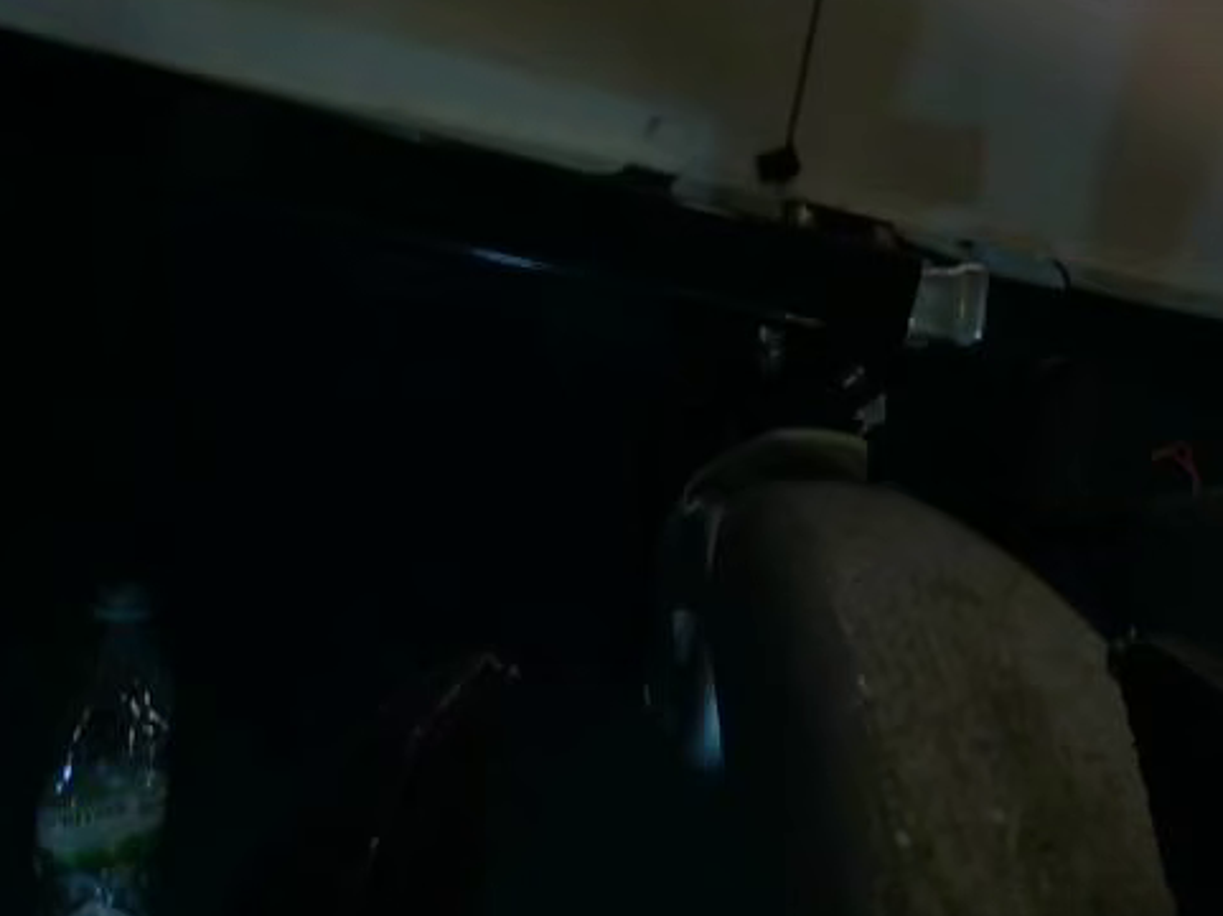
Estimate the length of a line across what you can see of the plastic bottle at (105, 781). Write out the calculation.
True size ~ 12.7 cm
Opposite edges: (86, 902), (137, 590)
Apparent size = sqrt((137 - 86)**2 + (902 - 590)**2) = 316 px
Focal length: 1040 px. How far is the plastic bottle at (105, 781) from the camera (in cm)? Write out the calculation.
Depth = focal length * true size / apparent size = 1040 * 12.7 / 316 = 41.8 cm
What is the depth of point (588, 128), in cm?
38.5
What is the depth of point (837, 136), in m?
0.394
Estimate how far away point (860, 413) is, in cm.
39.6
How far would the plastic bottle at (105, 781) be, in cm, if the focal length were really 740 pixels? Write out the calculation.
Depth = focal length * true size / apparent size = 740 * 12.7 / 316 = 29.7 cm
